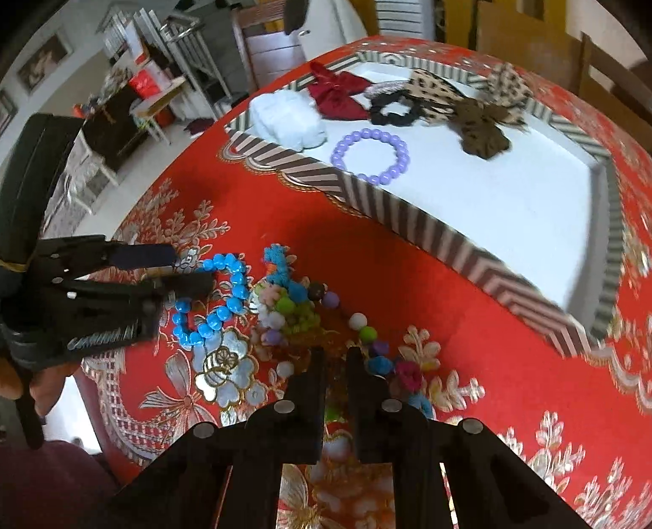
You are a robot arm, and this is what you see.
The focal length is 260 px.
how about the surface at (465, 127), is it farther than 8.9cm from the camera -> Yes.
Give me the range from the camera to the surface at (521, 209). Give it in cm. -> About 14.8cm.
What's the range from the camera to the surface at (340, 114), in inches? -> About 8.7in.
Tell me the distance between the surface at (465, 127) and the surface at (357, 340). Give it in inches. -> About 7.7in.
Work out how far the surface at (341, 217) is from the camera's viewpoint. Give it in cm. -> About 17.6cm.
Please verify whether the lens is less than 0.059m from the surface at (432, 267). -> No.
